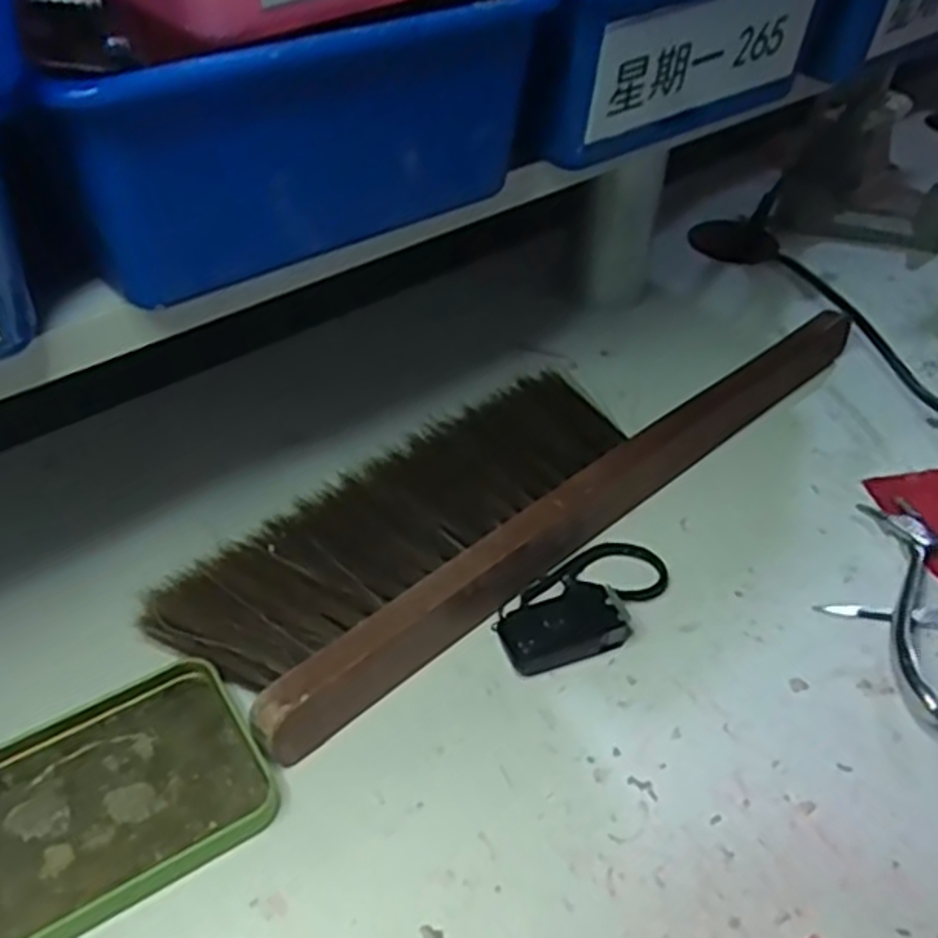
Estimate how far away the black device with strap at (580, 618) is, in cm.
34.2
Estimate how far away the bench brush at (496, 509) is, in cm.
39.8
